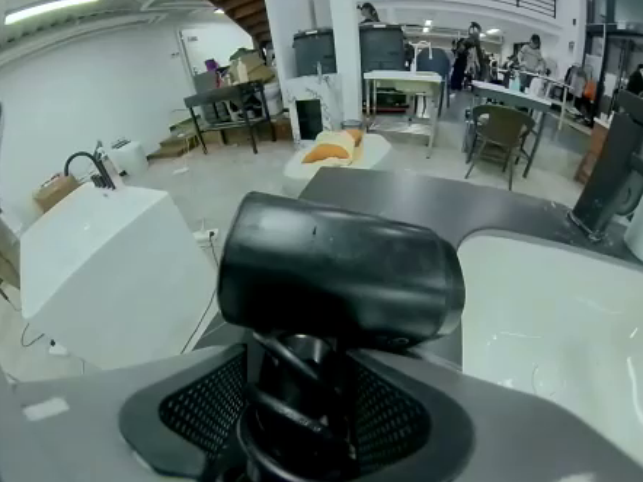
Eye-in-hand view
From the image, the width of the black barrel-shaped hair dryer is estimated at 6.2 cm.
